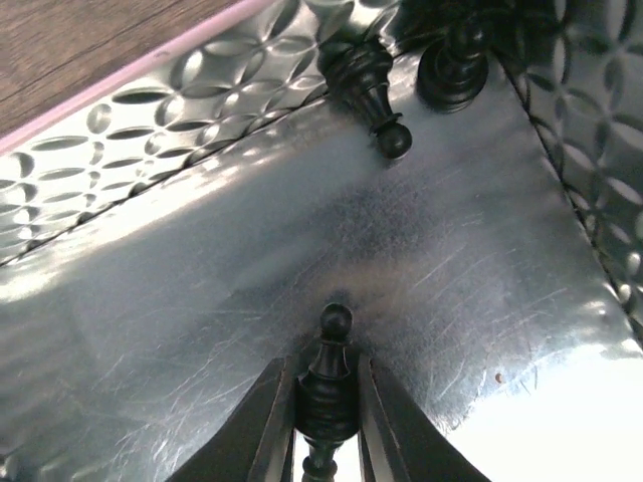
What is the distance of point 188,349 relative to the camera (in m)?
0.108

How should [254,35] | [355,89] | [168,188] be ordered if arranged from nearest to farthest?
[254,35] < [355,89] < [168,188]

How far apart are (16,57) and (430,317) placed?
14.0cm

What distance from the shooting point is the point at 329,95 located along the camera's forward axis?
0.334 feet

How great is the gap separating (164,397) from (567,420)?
0.346ft

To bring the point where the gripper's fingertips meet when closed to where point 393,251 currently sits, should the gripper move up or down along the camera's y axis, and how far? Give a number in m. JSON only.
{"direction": "up", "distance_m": 0.032}

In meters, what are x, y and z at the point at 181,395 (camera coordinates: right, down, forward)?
(-0.039, 0.043, 0.109)

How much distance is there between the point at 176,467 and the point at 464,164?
0.114 meters

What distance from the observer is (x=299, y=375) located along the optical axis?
10.0 centimetres

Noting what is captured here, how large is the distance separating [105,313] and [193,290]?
0.028 meters

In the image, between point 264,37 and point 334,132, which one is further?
point 334,132

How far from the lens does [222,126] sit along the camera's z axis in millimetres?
92

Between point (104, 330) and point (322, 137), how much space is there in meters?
0.083

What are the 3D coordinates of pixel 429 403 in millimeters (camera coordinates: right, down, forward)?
(28, 42, 100)

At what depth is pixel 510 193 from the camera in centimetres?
9.6

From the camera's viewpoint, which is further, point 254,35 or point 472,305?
point 472,305

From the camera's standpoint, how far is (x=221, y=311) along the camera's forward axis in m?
0.107

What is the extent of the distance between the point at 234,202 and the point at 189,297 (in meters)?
0.029

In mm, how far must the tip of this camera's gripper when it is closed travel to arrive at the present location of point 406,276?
33

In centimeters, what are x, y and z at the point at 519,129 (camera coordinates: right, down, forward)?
(4.9, -2.7, 9.6)

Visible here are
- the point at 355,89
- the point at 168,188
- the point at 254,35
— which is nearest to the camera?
the point at 254,35

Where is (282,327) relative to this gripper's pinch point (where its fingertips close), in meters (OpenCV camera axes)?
(-0.011, -0.011, 0.009)

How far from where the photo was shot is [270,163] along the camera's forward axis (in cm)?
10.4

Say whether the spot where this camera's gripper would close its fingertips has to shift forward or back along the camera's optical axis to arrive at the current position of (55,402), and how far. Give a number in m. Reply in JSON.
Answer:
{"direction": "forward", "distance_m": 0.020}

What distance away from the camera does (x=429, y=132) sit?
0.098 metres

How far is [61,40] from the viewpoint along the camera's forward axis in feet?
0.370
